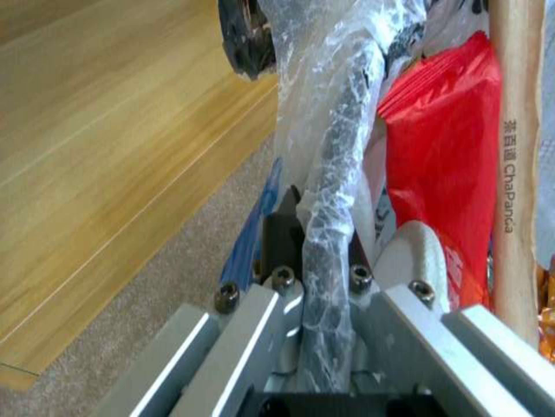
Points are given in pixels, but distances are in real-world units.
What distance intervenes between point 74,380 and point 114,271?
101mm

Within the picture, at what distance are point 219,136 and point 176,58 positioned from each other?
13.1 cm

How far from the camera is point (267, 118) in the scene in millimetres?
472

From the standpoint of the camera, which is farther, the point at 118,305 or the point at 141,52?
the point at 141,52

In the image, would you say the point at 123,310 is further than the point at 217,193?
No

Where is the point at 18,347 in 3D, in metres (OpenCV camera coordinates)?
(-0.251, 0.100, 0.273)

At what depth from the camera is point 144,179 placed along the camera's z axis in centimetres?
33.8

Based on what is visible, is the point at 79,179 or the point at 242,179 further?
the point at 242,179

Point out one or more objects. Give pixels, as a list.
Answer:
- red wrapper (445,156)

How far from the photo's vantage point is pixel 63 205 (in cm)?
30.9

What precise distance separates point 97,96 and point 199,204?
0.171 meters

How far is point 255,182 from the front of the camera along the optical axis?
47.3 centimetres

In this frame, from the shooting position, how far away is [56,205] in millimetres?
307

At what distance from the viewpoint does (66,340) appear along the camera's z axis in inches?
12.98

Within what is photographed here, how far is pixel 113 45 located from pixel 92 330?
0.989ft

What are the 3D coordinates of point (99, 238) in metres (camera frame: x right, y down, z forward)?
(-0.190, 0.023, 0.302)

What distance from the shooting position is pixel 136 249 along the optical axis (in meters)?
0.352

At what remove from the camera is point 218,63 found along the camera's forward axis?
437 mm
